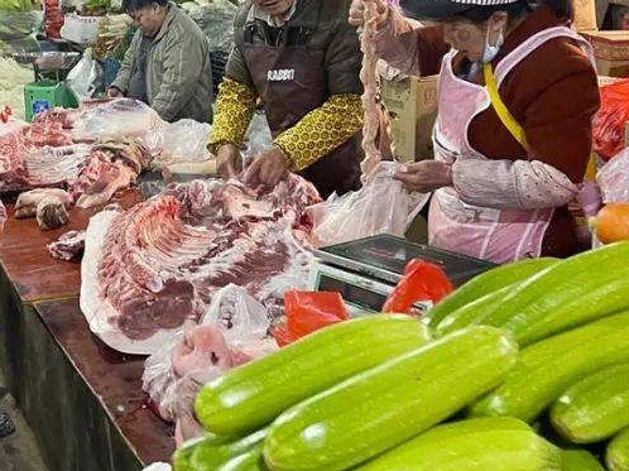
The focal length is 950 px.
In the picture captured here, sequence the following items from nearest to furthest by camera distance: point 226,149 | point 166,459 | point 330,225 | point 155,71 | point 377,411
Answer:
point 377,411 → point 166,459 → point 330,225 → point 226,149 → point 155,71

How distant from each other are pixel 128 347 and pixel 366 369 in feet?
4.88

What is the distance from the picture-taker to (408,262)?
2253mm

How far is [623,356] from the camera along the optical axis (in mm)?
1457

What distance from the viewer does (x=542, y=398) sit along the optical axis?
138 cm

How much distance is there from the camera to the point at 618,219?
2.14 metres

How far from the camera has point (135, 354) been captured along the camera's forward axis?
2732 millimetres

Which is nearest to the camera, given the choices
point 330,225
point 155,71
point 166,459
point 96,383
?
point 166,459

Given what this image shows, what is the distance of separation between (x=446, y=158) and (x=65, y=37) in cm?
580

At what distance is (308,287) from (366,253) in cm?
24

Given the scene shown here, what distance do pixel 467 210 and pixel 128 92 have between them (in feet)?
10.6

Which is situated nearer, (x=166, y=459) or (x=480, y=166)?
(x=166, y=459)

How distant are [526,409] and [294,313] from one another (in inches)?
28.9

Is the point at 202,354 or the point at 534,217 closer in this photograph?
the point at 202,354

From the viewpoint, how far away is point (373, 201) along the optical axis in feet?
10.8

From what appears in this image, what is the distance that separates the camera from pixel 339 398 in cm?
129

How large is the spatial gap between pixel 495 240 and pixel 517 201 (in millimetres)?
222

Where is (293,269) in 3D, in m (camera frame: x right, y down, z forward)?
(-0.07, 0.11, 3.06)

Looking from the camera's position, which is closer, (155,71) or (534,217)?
(534,217)

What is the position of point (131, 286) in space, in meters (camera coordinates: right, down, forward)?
(-0.58, 0.16, 2.96)

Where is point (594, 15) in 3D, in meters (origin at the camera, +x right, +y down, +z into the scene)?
(1.94, -1.55, 6.83)

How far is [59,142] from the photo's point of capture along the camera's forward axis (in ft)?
15.8

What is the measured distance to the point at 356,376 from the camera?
4.37 ft
